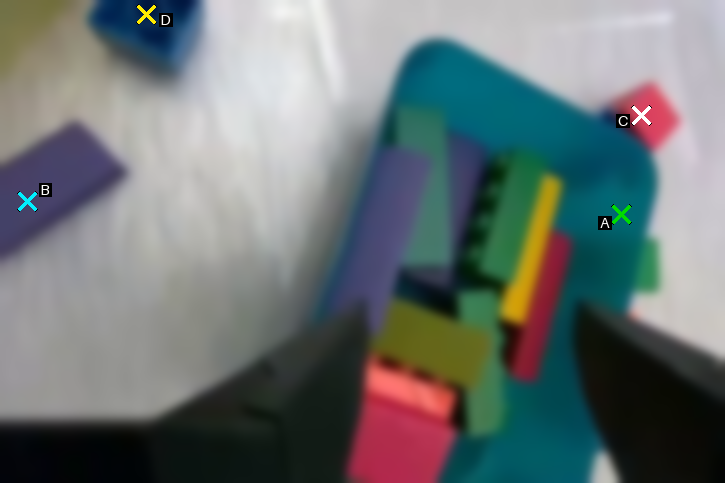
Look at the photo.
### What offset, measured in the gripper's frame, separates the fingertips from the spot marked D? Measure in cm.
left 12.0, up 7.5, forward 11.7

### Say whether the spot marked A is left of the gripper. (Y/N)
N

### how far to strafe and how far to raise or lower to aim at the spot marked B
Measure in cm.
left 15.7, up 0.9

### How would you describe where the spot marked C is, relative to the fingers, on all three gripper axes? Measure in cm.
right 11.0, up 3.0, forward 17.5

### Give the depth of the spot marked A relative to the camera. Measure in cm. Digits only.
22.5

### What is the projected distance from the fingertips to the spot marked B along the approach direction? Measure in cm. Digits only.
7.7

